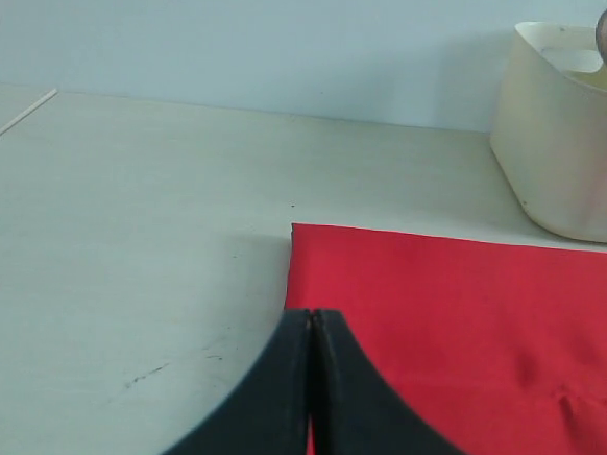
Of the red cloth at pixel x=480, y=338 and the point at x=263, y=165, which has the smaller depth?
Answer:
red cloth at pixel x=480, y=338
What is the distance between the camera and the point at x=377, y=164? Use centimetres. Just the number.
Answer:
58.4
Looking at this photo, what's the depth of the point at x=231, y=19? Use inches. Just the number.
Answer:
24.2
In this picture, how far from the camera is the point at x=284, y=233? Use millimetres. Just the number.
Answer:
455
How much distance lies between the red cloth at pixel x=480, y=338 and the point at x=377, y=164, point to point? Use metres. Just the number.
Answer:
0.277
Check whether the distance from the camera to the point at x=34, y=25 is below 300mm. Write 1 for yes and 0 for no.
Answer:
0
